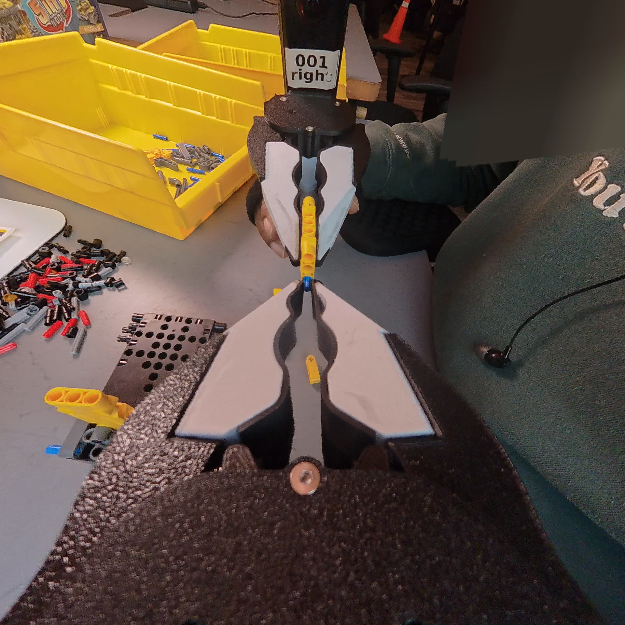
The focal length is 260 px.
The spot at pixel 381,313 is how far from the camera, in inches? 10.6 in
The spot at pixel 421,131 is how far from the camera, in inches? 12.4 in
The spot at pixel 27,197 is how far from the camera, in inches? 12.1 in
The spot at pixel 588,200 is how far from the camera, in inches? 6.2 in
